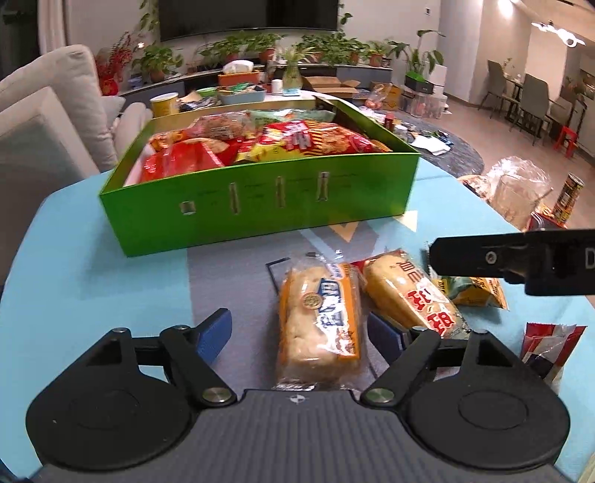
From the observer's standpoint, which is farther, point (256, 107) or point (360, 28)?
point (360, 28)

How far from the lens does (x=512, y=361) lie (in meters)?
0.06

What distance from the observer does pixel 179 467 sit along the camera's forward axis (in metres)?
0.04

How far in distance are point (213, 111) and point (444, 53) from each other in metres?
4.52

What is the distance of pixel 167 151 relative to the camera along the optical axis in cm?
23.3

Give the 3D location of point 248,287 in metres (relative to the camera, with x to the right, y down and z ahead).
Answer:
(-0.036, 0.028, 0.203)

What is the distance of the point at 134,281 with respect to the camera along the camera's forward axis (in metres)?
0.20

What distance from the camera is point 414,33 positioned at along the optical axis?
7.462 ft

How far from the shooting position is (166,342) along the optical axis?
0.09m

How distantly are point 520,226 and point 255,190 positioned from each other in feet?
1.43

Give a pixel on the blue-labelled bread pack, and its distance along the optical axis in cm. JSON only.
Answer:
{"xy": [320, 320], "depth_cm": 13.3}

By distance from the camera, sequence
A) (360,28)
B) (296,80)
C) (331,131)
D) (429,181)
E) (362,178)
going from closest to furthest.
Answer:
(362,178), (331,131), (429,181), (296,80), (360,28)

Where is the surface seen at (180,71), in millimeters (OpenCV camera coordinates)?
(-960, -1453, 1801)

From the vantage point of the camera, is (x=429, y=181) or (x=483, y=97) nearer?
(x=429, y=181)

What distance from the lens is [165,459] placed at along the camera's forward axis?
0.124 feet

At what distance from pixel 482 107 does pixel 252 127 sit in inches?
193.29

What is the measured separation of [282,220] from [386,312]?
4.56 inches

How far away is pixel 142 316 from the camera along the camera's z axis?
0.587 feet
